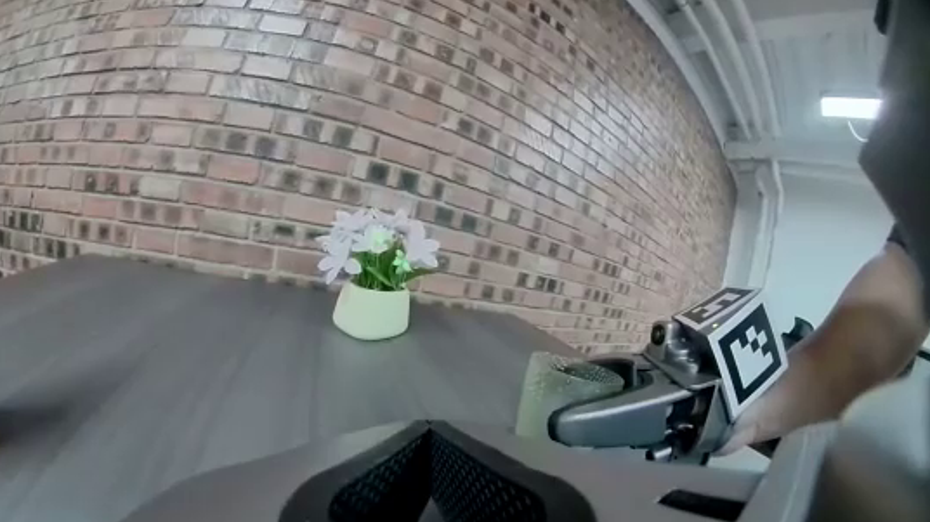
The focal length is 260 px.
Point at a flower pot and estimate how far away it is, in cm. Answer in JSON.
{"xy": [363, 314], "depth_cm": 38.3}
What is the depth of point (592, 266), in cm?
93.4
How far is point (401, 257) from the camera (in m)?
0.37
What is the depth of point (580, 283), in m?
0.93
